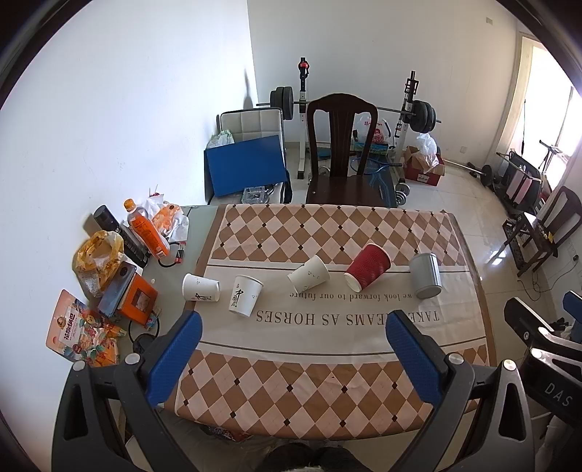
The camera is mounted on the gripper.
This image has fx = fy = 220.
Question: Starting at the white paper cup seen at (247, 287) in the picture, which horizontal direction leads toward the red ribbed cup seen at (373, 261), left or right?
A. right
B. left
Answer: A.

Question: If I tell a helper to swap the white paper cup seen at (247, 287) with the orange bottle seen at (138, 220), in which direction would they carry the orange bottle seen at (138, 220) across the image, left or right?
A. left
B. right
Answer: B.

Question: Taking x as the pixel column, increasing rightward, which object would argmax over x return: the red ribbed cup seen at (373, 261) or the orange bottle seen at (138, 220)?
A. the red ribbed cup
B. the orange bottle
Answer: A.

